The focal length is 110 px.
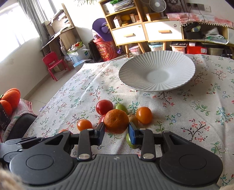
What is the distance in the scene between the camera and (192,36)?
2.295ft

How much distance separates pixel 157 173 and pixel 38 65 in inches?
104.19

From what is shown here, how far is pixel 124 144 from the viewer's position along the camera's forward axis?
0.601ft

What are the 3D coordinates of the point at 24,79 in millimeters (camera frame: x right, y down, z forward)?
(-1919, -407, 1643)

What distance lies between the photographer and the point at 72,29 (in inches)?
58.86

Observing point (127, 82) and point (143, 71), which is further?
point (143, 71)

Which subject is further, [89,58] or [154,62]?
[89,58]

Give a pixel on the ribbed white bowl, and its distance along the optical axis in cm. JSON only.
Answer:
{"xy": [157, 72], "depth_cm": 29.4}

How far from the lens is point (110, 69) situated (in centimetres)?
41.0

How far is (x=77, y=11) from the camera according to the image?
47.09 inches

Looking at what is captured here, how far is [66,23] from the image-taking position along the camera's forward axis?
56.36 inches

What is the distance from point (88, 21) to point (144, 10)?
2.952 ft

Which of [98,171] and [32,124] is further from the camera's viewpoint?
[32,124]

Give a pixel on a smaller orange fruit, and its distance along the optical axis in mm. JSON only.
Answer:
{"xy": [144, 115], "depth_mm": 188}

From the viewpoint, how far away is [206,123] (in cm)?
13.8

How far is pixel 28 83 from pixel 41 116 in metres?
2.13

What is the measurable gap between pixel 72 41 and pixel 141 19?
1265 mm

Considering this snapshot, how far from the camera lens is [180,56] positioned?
0.26 m

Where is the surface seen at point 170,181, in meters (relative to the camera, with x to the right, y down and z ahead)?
(0.024, 0.036, 0.033)

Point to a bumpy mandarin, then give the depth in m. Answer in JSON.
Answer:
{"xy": [116, 121], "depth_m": 0.136}
